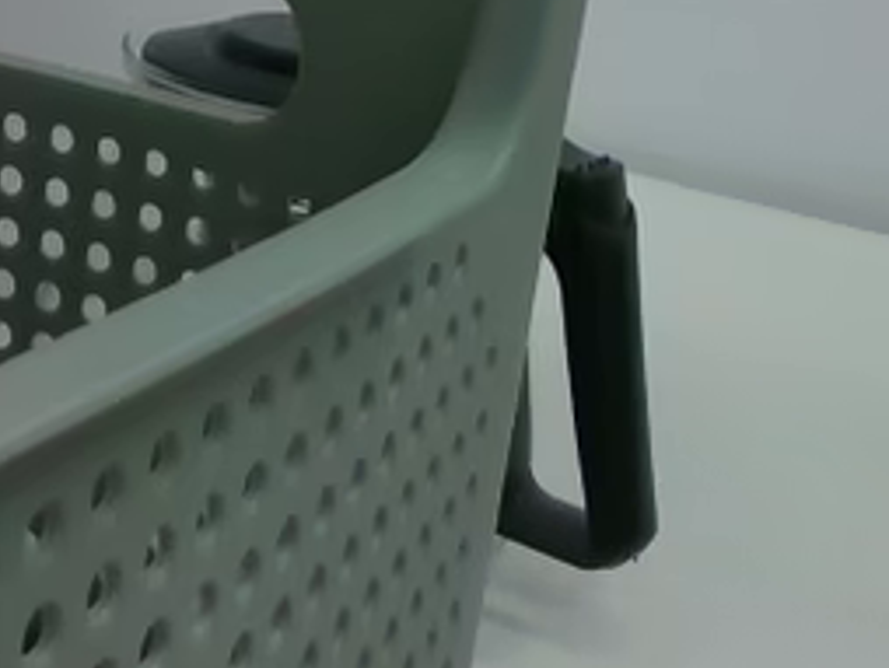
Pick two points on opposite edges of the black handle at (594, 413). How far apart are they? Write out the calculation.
Real size ≈ 8.4 cm
Edges: (571, 563), (629, 197)
Size in pixels = sqrt((629 - 571)^2 + (563 - 197)^2) = 371 px
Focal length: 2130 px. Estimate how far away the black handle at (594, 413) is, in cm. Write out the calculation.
Distance = focal length * real size / size in pixels = 2130 * 8.4 / 371 = 48.2 cm
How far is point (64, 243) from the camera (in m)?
0.393
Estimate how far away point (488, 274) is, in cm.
29.2
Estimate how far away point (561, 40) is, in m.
0.281
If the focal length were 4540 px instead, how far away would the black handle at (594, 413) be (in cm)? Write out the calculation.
Distance = focal length * real size / size in pixels = 4540 * 8.4 / 371 = 102.8 cm
